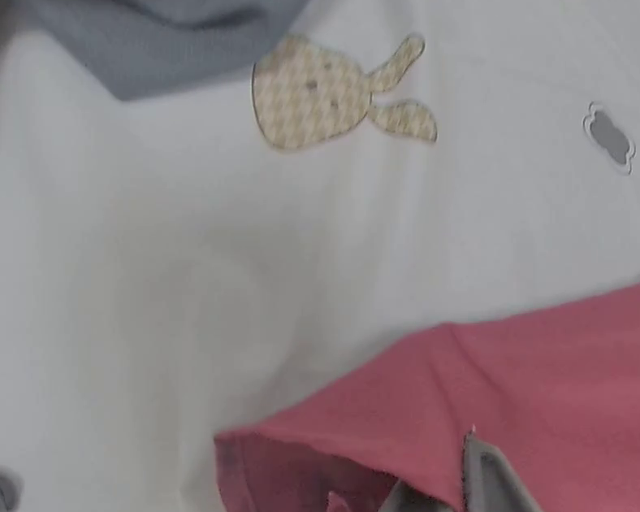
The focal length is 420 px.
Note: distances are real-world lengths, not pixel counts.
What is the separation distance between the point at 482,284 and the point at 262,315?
0.266 ft

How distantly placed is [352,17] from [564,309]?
0.156 metres

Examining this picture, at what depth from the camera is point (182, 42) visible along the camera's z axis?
0.136 meters

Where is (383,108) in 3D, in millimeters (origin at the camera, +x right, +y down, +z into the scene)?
(23, -58, 160)

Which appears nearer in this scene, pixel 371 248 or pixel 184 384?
pixel 184 384

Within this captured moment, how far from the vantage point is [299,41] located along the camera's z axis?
16.1cm

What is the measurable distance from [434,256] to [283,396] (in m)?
0.071

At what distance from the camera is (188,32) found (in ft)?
0.445

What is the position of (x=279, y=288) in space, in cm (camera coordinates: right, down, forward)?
(-1.2, 1.0, 13.1)

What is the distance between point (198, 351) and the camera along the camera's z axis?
12.1 centimetres

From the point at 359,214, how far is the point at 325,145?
1.10 inches

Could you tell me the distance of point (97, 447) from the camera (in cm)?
10.8

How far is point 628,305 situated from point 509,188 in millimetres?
76

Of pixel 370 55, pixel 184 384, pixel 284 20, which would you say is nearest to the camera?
pixel 184 384

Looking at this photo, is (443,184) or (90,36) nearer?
(90,36)

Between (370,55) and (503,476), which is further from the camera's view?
(370,55)

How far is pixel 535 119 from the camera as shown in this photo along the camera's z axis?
7.35 inches

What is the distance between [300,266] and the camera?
5.32 inches

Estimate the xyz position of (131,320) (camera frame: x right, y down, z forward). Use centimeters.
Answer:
(-5.3, 1.8, 12.0)

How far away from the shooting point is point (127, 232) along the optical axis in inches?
4.96

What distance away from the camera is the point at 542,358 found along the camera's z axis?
0.422 ft

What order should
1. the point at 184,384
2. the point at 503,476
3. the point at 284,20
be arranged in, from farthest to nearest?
1. the point at 284,20
2. the point at 184,384
3. the point at 503,476

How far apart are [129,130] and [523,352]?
0.149 m
